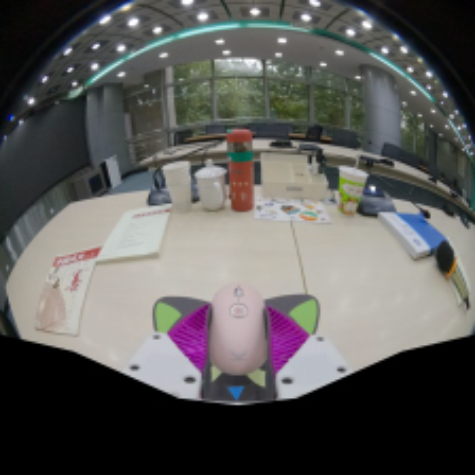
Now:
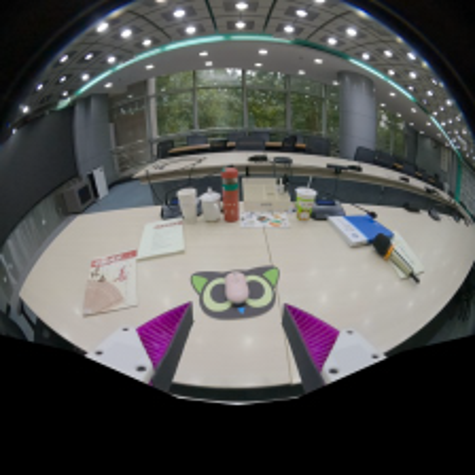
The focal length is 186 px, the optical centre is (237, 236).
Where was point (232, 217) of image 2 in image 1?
[242, 204]
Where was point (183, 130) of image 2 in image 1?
[203, 121]
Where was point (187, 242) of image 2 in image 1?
[167, 240]
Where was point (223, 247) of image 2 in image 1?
[223, 251]
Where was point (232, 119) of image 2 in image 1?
[253, 113]
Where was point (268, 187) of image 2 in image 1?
[296, 166]
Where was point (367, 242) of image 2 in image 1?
[429, 253]
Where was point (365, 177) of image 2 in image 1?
[396, 173]
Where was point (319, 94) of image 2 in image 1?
[342, 88]
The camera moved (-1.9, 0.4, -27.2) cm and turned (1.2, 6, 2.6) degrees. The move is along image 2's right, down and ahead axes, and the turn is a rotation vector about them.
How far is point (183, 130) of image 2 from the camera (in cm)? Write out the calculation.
Match in image 1: (203, 121)
Lens distortion: too large to triangulate
Estimated depth ≈ 439.0 cm
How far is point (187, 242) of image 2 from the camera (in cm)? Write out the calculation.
Match in image 1: (167, 240)
Lens distortion: small
With the camera's turn undone = (167, 240) rotated by (-1.2, -6, -2.6) degrees = (144, 248)
Shift in x = 144 - 187 = -43 px
Pixels from centre = 144 - 237 = -93 px
Depth = (focal length * move right - pixels from centre * move ahead) / shift = (186 * (-1.9) - (-93) * (-27.2)) / (-43) = (-353.4 - 2529.6) / (-43) = -2883 / (-43) = 67.0 cm
